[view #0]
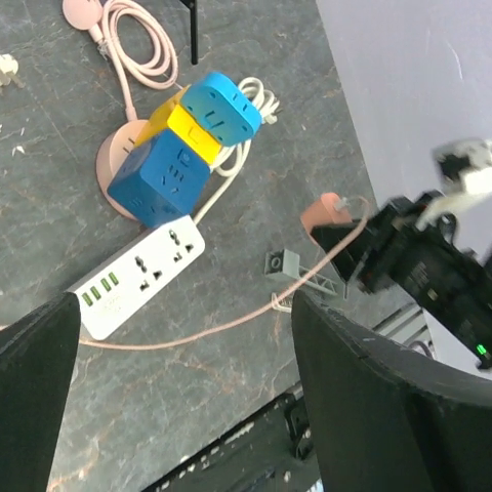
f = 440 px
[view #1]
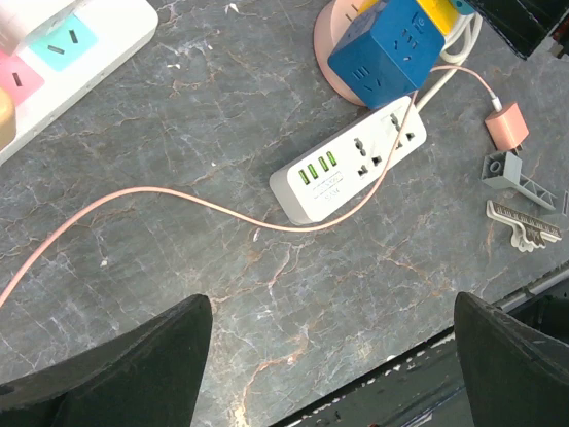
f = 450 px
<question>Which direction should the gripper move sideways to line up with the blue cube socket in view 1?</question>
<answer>right</answer>
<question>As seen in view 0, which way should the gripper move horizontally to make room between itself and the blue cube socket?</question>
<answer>right</answer>
